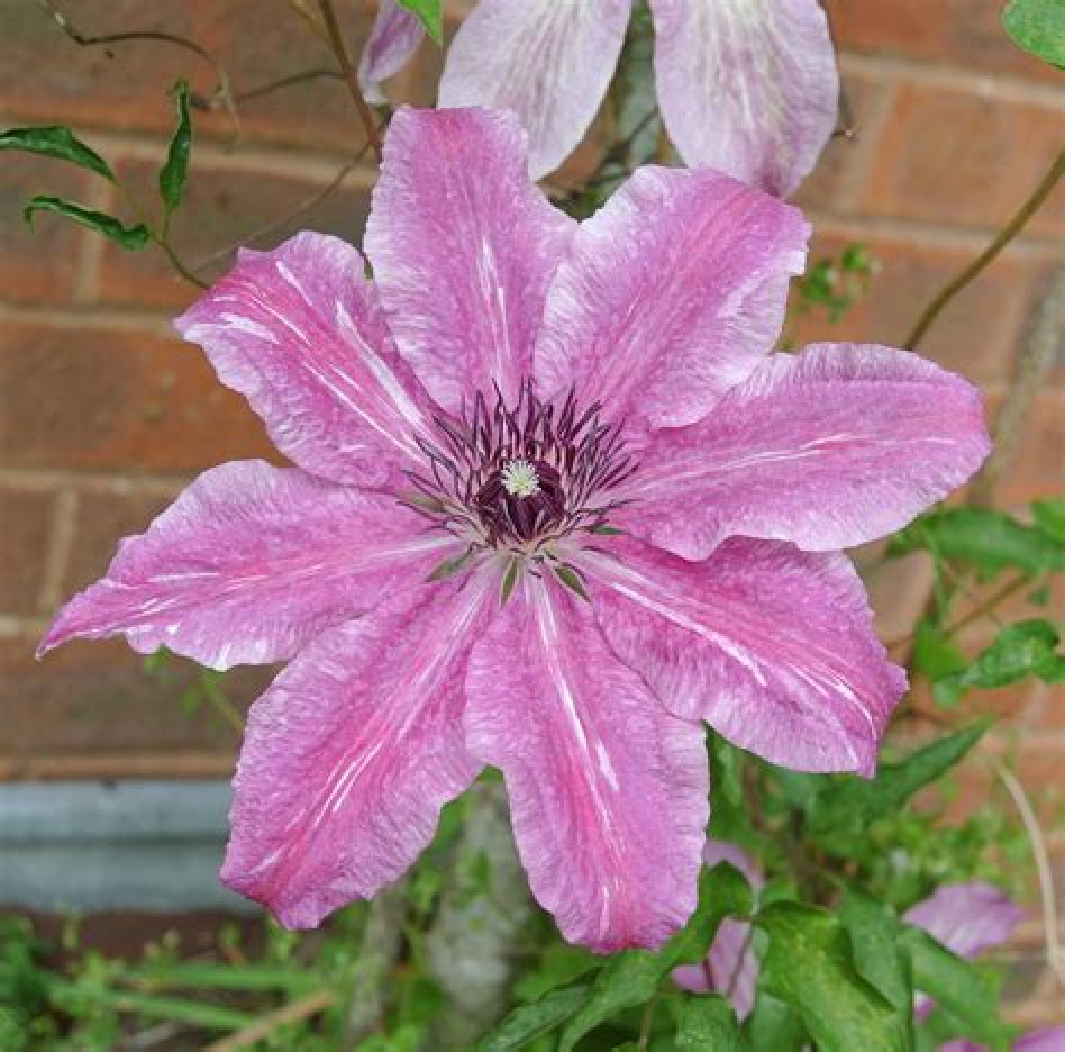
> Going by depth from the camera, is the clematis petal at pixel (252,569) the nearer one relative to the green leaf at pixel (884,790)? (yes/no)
Yes.
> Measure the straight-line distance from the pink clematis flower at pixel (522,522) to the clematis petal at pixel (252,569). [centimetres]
I'd say 4.4cm.
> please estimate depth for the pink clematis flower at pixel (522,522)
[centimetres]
The pink clematis flower at pixel (522,522) sits about 43.0cm away.
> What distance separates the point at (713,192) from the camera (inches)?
16.7in from the camera.
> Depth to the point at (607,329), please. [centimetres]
About 42.7cm.
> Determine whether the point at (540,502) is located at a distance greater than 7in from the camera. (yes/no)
Yes.
